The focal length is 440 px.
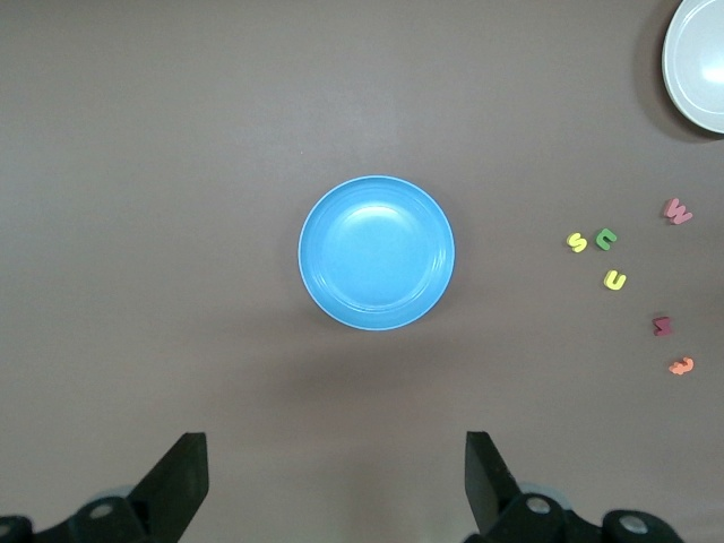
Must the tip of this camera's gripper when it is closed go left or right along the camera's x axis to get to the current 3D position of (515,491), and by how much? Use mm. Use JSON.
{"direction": "right", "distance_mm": 50}

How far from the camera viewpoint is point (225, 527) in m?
0.64

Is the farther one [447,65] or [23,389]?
[23,389]

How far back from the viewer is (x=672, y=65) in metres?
0.54

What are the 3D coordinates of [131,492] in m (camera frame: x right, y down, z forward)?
(-0.061, 0.057, 0.114)

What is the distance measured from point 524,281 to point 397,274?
174 mm

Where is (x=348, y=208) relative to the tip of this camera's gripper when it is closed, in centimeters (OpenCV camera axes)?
(-1.1, -14.9, 39.6)

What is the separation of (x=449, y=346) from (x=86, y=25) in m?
0.61

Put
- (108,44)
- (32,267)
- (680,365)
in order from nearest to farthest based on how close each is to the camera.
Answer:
(108,44) → (32,267) → (680,365)

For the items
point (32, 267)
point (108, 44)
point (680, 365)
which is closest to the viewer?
point (108, 44)

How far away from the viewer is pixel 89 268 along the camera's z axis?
57.1 centimetres

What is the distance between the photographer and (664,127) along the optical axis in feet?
1.85

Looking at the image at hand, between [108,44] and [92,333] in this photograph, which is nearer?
[108,44]

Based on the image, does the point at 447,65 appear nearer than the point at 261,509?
Yes

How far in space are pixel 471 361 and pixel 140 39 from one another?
0.59m

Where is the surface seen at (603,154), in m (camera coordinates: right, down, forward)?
(0.311, -0.159, 0.568)

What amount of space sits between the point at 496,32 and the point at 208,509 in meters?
0.76

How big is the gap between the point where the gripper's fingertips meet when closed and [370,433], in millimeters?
484

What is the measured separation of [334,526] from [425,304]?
363 mm

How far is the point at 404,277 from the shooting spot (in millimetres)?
577

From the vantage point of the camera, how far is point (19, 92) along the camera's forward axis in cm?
53.4

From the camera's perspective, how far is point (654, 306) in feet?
1.98

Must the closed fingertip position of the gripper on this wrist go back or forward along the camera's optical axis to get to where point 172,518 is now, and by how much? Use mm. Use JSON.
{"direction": "back", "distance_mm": 41}

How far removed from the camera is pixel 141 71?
1.753 ft

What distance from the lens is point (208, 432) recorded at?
2.013ft

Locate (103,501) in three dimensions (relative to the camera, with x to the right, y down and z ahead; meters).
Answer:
(-0.064, 0.055, 0.106)

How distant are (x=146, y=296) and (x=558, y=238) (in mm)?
554
